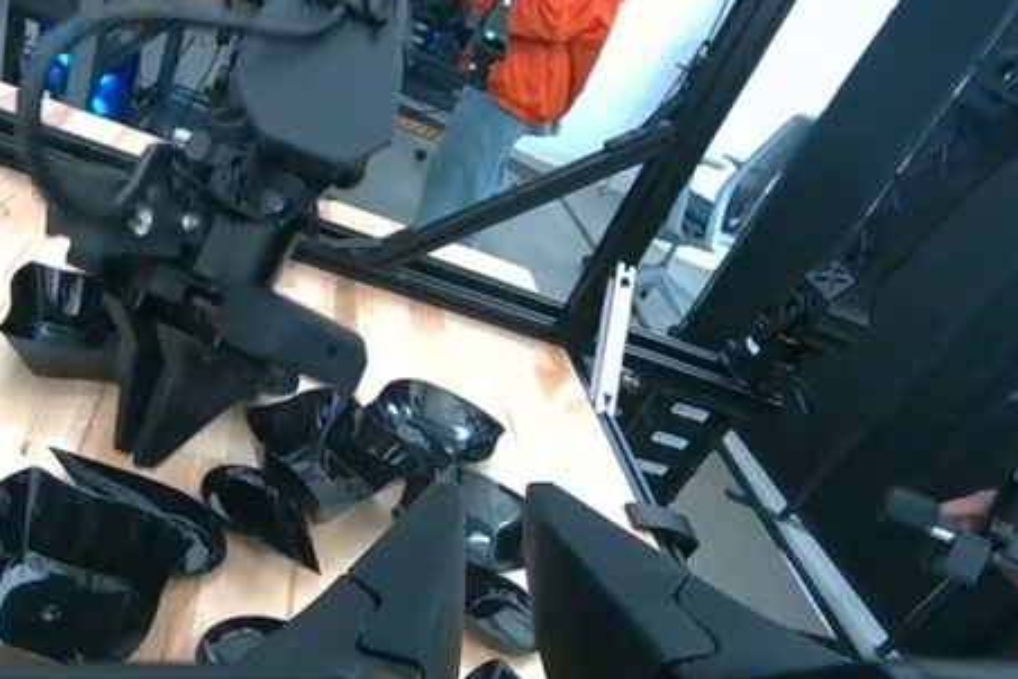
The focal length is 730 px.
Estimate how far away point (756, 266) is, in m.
2.745
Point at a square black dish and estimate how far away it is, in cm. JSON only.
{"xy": [39, 585], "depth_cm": 32.4}
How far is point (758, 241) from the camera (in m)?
2.763
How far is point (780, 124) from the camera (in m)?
2.975
